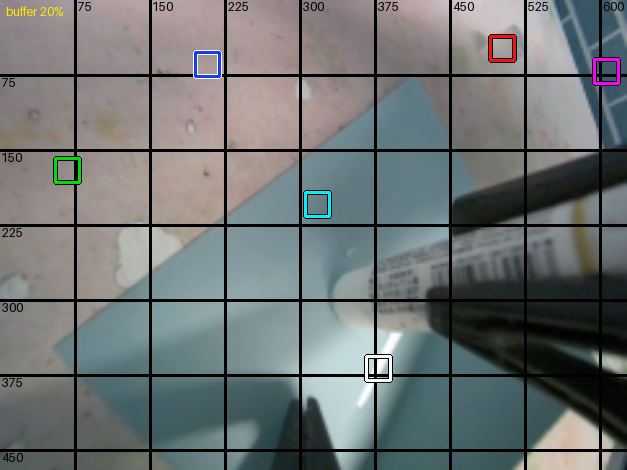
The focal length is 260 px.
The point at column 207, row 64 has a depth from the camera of 4.4 inches.
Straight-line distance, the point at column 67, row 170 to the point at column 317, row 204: 3.4 inches.
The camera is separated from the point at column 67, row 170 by 3.1 inches.
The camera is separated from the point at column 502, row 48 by 9.6 inches.
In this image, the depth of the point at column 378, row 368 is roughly 4.6 inches.
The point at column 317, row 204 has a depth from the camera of 4.8 inches.
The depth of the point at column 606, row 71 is 18.6 inches.
